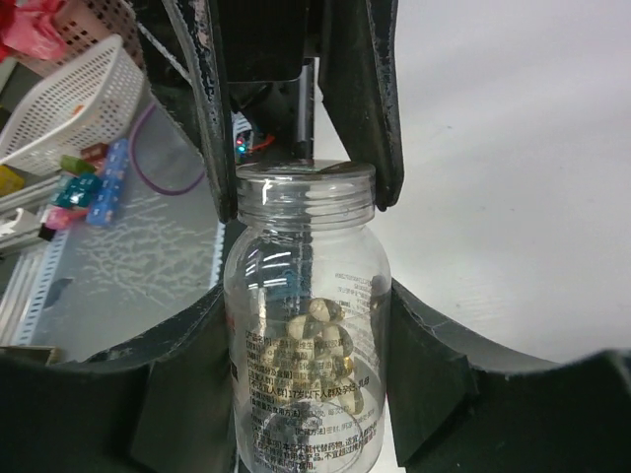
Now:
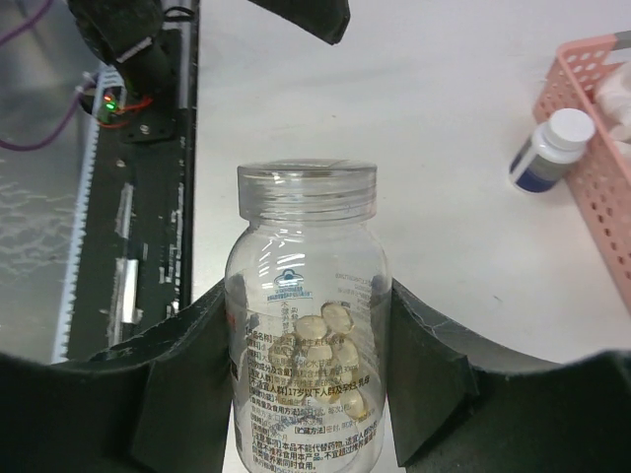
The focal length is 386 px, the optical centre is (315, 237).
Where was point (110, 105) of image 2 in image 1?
[242, 148]
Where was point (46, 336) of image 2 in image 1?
hidden
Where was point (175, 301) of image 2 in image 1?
hidden
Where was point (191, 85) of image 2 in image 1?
[308, 118]
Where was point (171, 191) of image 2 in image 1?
hidden
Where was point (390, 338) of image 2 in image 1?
on the gripper
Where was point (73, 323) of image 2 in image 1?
hidden
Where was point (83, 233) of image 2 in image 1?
[220, 261]
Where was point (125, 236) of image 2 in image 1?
hidden
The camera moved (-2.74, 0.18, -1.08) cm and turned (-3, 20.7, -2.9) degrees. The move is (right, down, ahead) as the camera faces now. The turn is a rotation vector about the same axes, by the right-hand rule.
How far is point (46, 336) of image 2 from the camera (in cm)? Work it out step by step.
Same point in image 1: hidden, so can't triangulate
Estimated depth ~ 38.7 cm
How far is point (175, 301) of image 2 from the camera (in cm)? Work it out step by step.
Same point in image 1: hidden, so can't triangulate
Estimated depth ~ 39.6 cm
